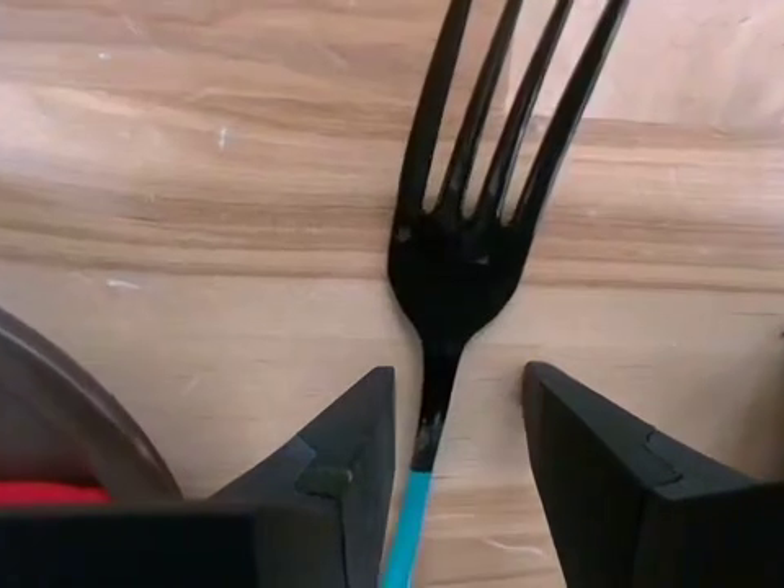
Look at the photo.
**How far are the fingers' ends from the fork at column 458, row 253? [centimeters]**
My estimate: 3 centimeters.

